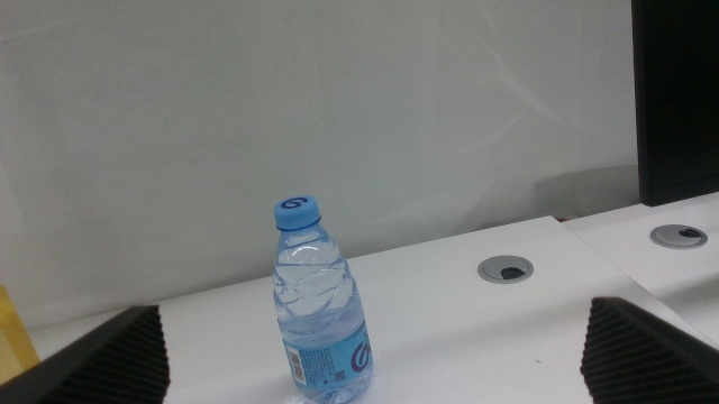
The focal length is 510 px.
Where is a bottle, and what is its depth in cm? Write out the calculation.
Position in the image: (318, 303)
Opposite edges: (276, 310), (357, 291)
Apparent size = √((357 − 276)² + (310 − 291)²) = 83 px
Actual size ≈ 6.3 cm
Depth = focal length × actual size / apparent size = 510 × 6.3 / 83 = 38.7 cm
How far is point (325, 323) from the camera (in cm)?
37.5
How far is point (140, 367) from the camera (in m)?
0.107
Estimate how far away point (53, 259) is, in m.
0.589
